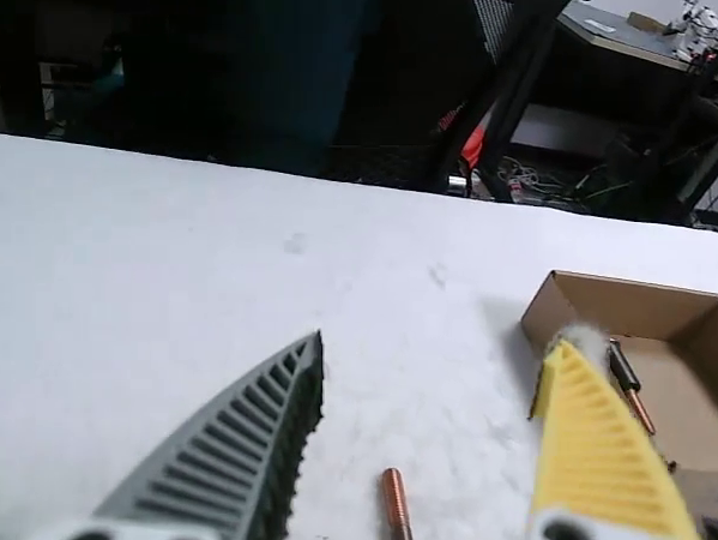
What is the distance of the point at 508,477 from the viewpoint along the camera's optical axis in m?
0.29

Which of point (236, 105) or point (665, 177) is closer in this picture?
point (236, 105)

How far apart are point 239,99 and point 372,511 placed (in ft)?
1.18

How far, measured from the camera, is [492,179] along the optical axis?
2596 millimetres

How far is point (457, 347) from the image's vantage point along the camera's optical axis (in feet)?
1.16

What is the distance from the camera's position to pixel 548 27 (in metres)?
0.63

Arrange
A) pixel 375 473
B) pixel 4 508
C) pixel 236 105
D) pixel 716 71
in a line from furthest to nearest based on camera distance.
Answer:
pixel 716 71 → pixel 236 105 → pixel 375 473 → pixel 4 508

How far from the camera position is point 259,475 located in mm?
87

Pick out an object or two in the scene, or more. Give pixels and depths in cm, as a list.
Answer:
- cardboard box [685, 325]: 41.6 cm
- shank [394, 511]: 24.7 cm

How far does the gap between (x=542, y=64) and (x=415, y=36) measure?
2079 millimetres

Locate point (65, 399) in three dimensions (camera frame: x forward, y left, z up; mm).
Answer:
(255, 137, -60)

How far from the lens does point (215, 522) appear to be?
0.258ft

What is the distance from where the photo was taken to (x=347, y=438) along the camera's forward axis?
0.909 feet

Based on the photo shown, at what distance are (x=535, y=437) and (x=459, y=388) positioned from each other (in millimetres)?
50

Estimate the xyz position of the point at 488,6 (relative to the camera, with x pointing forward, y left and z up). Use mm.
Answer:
(596, -143, 290)

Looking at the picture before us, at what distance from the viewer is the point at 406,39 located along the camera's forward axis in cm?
59.6

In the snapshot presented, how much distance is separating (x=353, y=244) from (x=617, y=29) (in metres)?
2.28

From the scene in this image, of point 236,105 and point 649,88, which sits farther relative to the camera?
point 649,88
